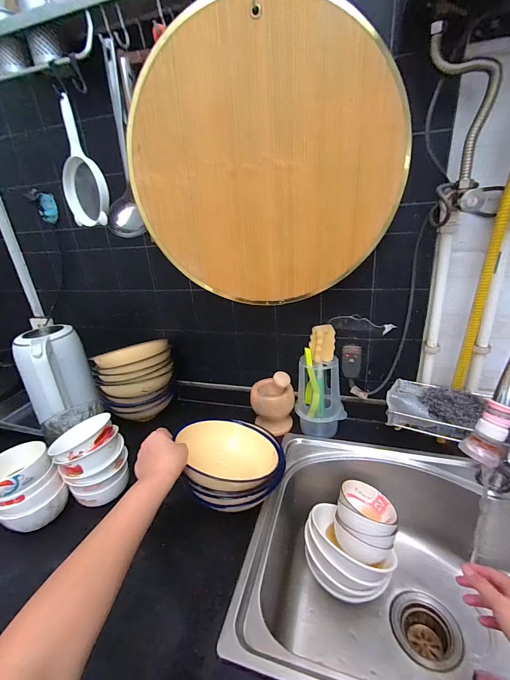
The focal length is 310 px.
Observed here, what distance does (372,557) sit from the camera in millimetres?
573

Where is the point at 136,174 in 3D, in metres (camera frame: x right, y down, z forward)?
(-0.202, -0.282, 0.529)

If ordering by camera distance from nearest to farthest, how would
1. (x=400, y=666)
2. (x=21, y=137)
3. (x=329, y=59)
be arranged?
(x=329, y=59), (x=400, y=666), (x=21, y=137)

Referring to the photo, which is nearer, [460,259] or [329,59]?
[329,59]

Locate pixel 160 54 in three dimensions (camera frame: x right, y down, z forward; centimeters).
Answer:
(-14.3, -43.2, 47.0)

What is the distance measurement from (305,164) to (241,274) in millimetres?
214

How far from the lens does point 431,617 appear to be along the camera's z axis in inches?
22.83

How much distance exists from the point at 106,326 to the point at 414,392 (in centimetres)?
80.4

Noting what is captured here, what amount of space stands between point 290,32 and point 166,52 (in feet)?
0.61

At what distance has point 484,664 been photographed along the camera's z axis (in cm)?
49.1

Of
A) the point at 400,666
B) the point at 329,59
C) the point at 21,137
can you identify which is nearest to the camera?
the point at 329,59

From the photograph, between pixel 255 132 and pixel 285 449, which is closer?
pixel 255 132

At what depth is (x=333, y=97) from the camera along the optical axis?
18.73 inches

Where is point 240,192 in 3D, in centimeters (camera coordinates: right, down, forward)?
(-2.5, -25.3, 53.1)

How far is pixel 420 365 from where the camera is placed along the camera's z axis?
2.262 ft

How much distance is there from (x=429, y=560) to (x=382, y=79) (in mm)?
896

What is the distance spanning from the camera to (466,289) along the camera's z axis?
1.995ft

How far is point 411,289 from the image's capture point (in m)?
0.64

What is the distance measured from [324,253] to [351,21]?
320mm

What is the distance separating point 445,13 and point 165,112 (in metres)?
0.42

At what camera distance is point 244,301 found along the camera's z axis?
61.8 centimetres

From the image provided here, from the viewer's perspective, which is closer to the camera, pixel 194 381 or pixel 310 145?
pixel 310 145

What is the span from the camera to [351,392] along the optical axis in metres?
0.74
